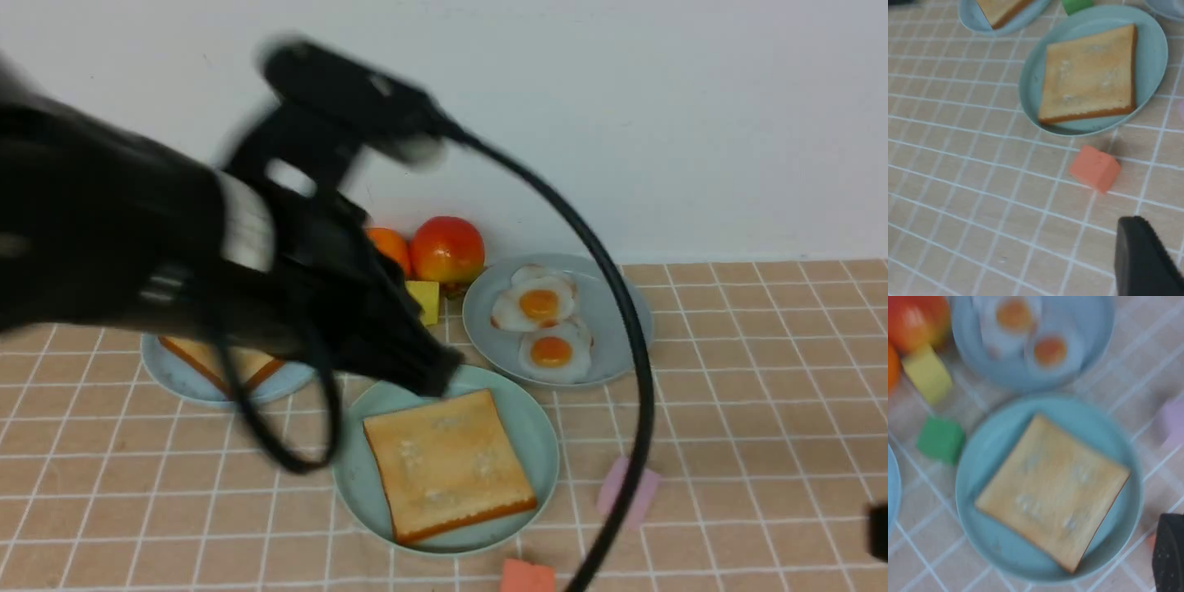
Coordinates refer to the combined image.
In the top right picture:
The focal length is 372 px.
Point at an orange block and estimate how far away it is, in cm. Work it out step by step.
Position in the image: (1095, 168)
Edge pixels: (1075, 157), (1115, 179)
Size in the image = √((1115 − 1075)² + (179 − 157)²) = 46 px
Real size ≈ 4.7 cm
Depth = focal length × real size / size in the image = 372 × 4.7 / 46 = 38.0 cm
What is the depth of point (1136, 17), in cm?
45.8
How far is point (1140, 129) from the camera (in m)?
0.412
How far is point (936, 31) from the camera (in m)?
0.683
